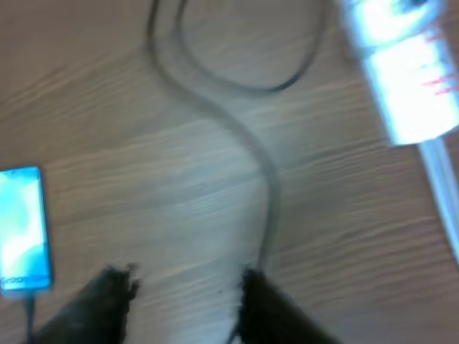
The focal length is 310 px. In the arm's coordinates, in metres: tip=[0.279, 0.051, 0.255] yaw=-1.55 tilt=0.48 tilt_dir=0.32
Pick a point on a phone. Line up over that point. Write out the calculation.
Phone: pixel (15, 184)
Where the gripper would land: (224, 206)
Error right in the image ≈ -0.271 m
Error up in the image ≈ 0.023 m
Image right, in the arm's axes = (cos(yaw), sin(yaw)) = (cos(-1.55), sin(-1.55)) = (0.021, -1.000)
Image up, in the arm's axes = (-sin(yaw), cos(yaw)) = (1.000, 0.021)
Move = error right × image right + error up × image up = -0.271 × (0.021, -1.000) + 0.023 × (1.000, 0.021) = (0.017, 0.271) m
Target = tip + move = (0.279, 0.051) + (0.017, 0.271) = (0.296, 0.322) m
Distance to move = √(0.017² + 0.271²) = 0.272 m
Lined up before the move (within 0.02 m)? 0.272 ≥ 0.02, so no
